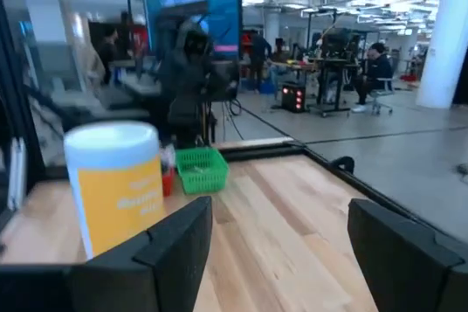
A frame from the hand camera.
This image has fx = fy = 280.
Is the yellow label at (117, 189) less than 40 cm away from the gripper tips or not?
yes
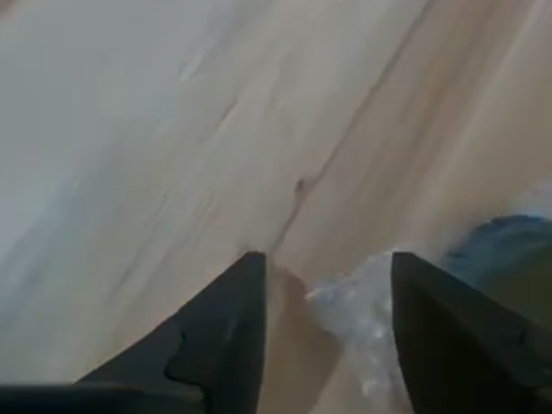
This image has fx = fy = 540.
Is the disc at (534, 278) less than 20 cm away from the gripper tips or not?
yes
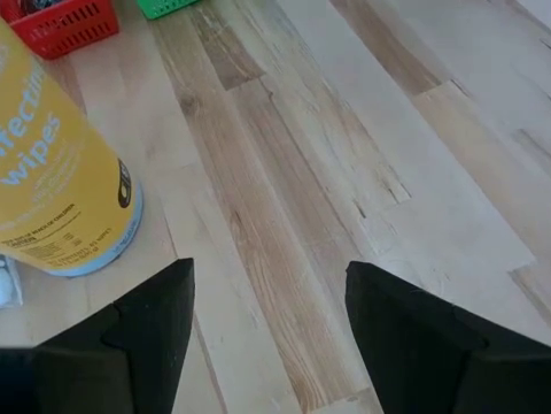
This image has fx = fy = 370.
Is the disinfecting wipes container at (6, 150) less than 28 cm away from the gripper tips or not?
yes
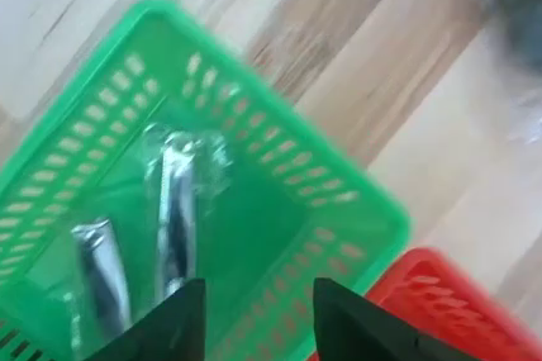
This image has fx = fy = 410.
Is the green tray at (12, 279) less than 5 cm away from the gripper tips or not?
no
